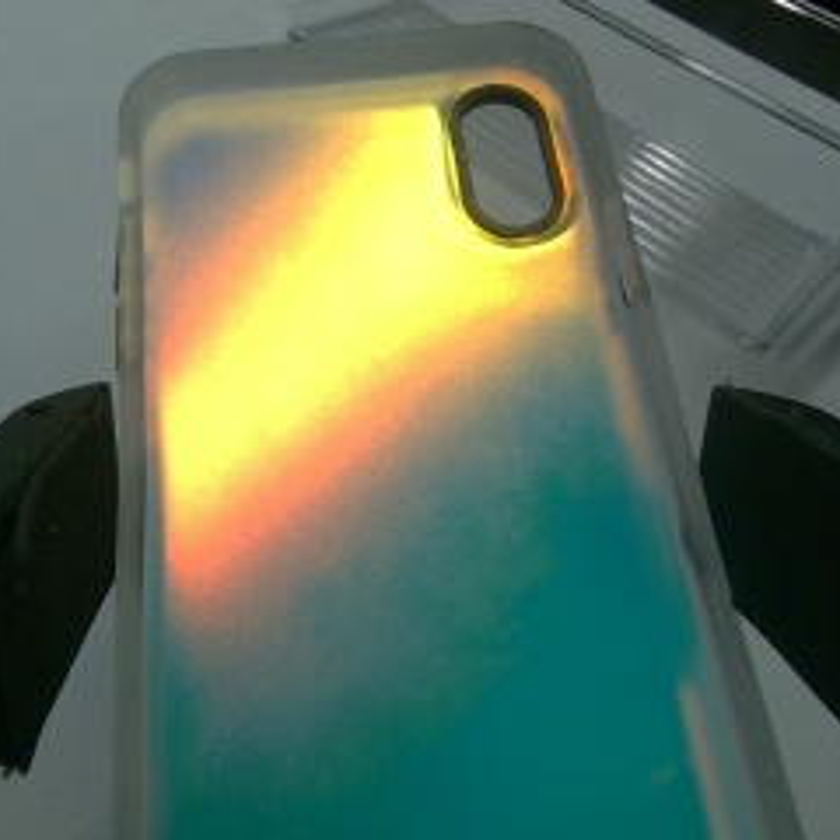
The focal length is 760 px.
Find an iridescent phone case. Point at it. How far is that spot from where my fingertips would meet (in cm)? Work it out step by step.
Where the fingertips would meet: at (397, 433), depth ≈ 11.2 cm
Iridescent phone case: at (435, 656), depth ≈ 8.1 cm
Ahead = object depth - fingertip depth = 8.1 - 11.2 = -3.1 cm
Right of the fingertips ≈ 0.1 cm
Down from the fingertips ≈ 2.3 cm
Distance = √(ahead² + right² + down²) = √((-3.1)² + 0.1² + 2.3²) = 3.9 cm
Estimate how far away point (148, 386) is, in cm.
9.3
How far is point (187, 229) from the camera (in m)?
0.10
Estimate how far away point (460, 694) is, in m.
0.08
